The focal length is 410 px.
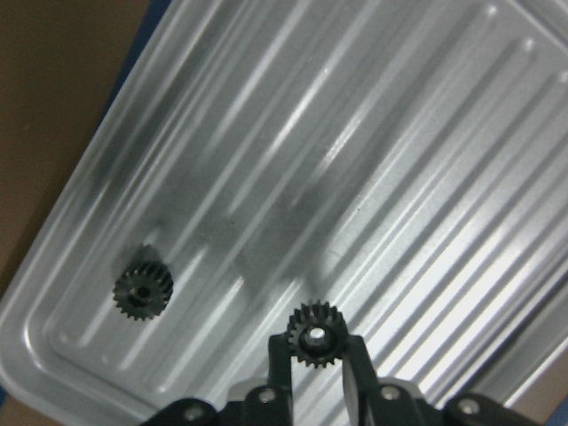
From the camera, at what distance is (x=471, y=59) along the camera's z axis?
0.154 m

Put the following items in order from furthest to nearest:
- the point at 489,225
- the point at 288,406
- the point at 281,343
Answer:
the point at 489,225
the point at 281,343
the point at 288,406

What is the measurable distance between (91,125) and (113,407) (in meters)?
0.124

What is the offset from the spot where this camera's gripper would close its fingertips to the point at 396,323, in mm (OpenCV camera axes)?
(36, -10, 19)

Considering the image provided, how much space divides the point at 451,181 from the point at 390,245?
3.5 cm

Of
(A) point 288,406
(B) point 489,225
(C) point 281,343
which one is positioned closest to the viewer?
(A) point 288,406

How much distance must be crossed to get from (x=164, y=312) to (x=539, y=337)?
16.4 centimetres

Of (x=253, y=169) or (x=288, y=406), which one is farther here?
(x=253, y=169)

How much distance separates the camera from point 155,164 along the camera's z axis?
16.1 centimetres

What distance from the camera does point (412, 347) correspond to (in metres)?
0.183

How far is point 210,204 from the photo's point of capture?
165 mm

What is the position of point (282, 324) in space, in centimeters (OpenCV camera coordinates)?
(-0.1, 4.8, 17.8)

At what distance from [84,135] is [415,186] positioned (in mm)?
131

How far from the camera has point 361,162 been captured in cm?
16.2

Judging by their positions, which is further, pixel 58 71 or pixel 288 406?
pixel 58 71

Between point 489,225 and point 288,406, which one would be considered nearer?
point 288,406

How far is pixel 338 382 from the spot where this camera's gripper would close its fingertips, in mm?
34

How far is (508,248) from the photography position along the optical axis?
173 millimetres

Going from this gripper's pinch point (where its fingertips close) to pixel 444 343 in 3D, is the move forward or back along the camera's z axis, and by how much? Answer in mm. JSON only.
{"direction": "forward", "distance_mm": 22}

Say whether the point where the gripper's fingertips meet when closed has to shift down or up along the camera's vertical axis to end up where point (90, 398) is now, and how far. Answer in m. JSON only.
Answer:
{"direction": "down", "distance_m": 0.025}

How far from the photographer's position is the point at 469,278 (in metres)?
0.175

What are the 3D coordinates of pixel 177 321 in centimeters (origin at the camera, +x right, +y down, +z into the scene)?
(-4.6, 4.7, 17.7)

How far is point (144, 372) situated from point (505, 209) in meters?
0.169

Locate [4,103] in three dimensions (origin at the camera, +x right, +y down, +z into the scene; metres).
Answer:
(-0.107, -0.042, 0.156)

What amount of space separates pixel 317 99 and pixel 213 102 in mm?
39

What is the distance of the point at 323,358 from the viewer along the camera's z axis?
15.2cm

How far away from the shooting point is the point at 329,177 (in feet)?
0.536
